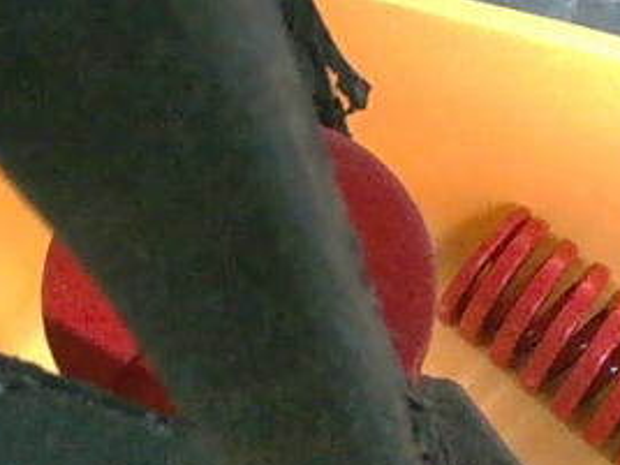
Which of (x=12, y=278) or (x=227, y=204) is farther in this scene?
(x=12, y=278)

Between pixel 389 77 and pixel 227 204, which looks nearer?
pixel 227 204

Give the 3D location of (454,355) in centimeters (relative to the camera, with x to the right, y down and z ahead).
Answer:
(3.0, 2.5, 19.5)

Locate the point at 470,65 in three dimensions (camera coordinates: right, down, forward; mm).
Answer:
(30, -31, 170)

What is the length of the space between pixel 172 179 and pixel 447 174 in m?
0.160

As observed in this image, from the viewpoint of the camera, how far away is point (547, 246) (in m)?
0.189

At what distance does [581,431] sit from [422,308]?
0.114 meters

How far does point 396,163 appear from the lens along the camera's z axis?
19.6cm

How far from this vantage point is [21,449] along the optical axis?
0.047 meters

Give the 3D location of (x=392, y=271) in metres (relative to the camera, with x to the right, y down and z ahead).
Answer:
(0.007, 0.003, 0.082)

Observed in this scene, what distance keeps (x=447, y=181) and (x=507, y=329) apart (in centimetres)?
3.5

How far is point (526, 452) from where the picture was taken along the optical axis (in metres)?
0.187

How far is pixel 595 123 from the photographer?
171 millimetres

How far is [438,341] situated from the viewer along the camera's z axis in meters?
0.196

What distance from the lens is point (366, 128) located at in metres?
0.190

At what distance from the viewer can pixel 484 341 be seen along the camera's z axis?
189 mm

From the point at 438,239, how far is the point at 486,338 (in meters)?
0.028

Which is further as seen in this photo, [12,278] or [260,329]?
[12,278]

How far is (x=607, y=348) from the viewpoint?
0.562 feet
